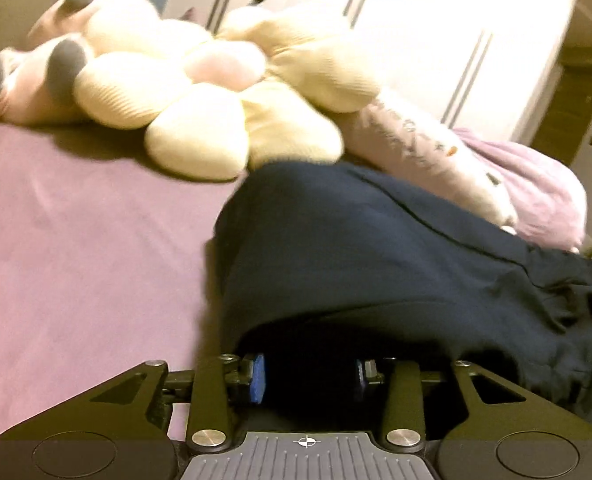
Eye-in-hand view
What is the true 3D distance from the spot at pixel (92,359) to the spot at pixel (190,79) in cm? Around 44.7 cm
how far the spot at pixel (542,169) from the spot at pixel (36,295)
I need it in cm. Around 98.6 cm
Tell me how far into the scene the spot at pixel (310,41) sits, measured from the camera. I need it in cm. Around 49.8 cm
Need the closer of the spot at pixel (228,145) and the spot at pixel (36,295) to the camera. The spot at pixel (36,295)
What distance separates the spot at pixel (92,359) from the camera in cm? Around 15.8 cm
dist the spot at pixel (310,41) to the spot at pixel (207,332) in cm? Around 50.4 cm
